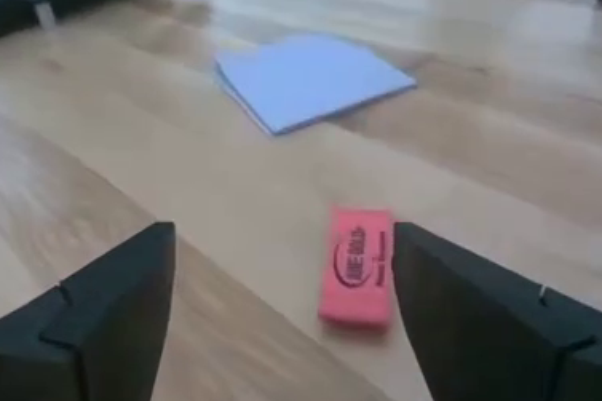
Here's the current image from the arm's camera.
[INFO] the eraser located at column 356, row 267 up/down from approach axis (gripper frame): 2.9 centimeters down
[INFO] required lateral move for the eraser located at column 356, row 267: right
[INFO] remaining stroke from the jaw tips to the eraser located at column 356, row 267: 3.3 centimeters
